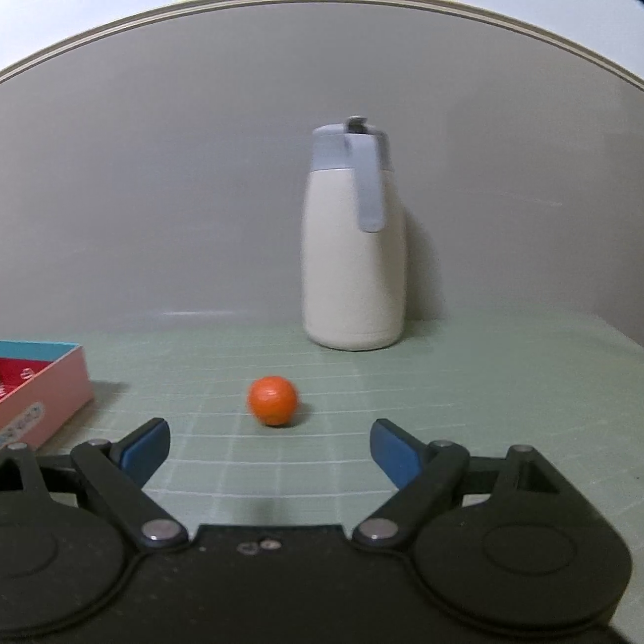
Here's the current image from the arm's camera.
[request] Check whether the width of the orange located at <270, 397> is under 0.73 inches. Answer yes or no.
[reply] No
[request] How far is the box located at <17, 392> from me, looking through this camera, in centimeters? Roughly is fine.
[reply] 24 centimeters
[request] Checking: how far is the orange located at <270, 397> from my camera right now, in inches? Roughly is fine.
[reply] 11 inches
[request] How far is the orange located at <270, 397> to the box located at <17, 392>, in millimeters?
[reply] 206 millimeters
